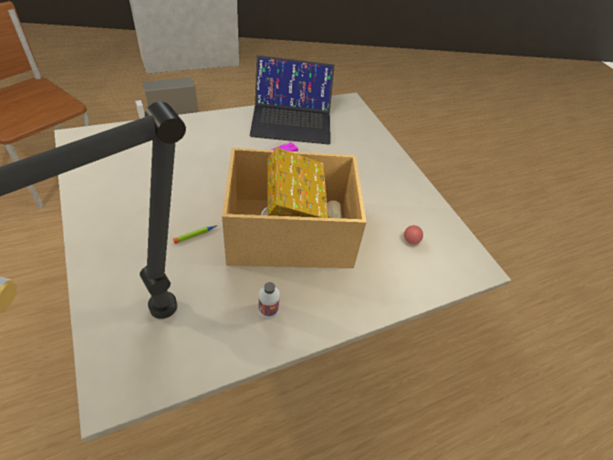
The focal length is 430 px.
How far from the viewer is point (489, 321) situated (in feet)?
7.250

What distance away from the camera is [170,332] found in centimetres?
119.6

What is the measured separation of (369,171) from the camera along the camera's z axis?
5.636 ft

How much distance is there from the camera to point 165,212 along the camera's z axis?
3.202 ft

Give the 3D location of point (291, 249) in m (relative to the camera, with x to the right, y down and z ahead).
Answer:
(-0.043, 0.058, 1.306)

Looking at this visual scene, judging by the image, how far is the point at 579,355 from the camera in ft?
6.937

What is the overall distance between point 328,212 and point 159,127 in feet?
2.492

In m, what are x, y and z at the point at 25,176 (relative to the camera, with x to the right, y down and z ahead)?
(-0.455, -0.087, 0.745)

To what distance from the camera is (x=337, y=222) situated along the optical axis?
122.0cm

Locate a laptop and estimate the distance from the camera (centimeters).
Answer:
[292,100], 192.5 centimeters

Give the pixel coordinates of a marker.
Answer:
(192, 234)

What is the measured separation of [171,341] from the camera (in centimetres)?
117.8

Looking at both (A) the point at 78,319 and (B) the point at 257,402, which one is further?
(B) the point at 257,402

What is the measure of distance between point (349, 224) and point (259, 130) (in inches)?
30.43

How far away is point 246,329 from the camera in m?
1.218

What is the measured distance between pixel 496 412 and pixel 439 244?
3.152ft

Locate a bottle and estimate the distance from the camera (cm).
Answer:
[269, 300], 118.0 cm

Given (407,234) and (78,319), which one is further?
(407,234)

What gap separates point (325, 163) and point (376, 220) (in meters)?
0.284
